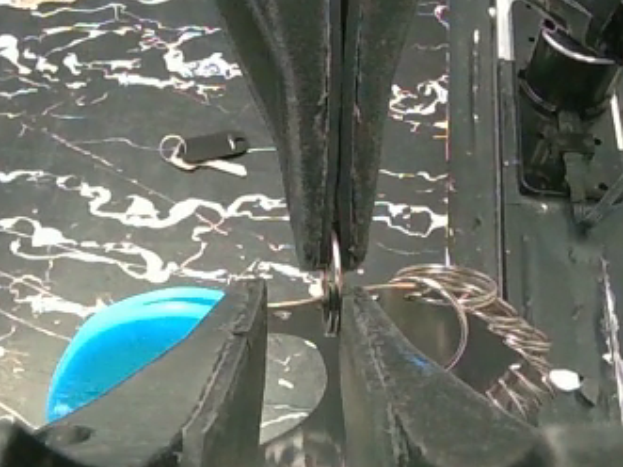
**how far is pixel column 275, row 17 from pixel column 55, row 85 in real life
Options: 46 centimeters | 33 centimeters**
46 centimeters

**how far is pixel column 125, row 435 from pixel column 495, row 36 in real life
Options: 58 centimeters | 28 centimeters**
58 centimeters

**how far is pixel column 520, row 279 from pixel column 130, row 31 in real life
Options: 8 centimeters | 16 centimeters | 76 centimeters | 35 centimeters**
35 centimeters

**Can you tell how far pixel column 125, row 435 is from the camera?
Options: 7 centimeters | 32 centimeters | 65 centimeters | 15 centimeters**
7 centimeters

**distance camera pixel column 55, row 85
Options: 95 centimeters | 31 centimeters | 54 centimeters | 168 centimeters**
54 centimeters

**Let me know the depth of pixel column 275, row 17.
Options: 18 centimeters | 12 centimeters | 26 centimeters | 8 centimeters**
12 centimeters

**Distance of pixel column 546, row 302 from the lens?
Options: 46 centimeters | 93 centimeters | 187 centimeters**
46 centimeters

**which is deeper pixel column 130, row 31 or pixel column 520, row 279
Options: pixel column 130, row 31 | pixel column 520, row 279**
pixel column 130, row 31

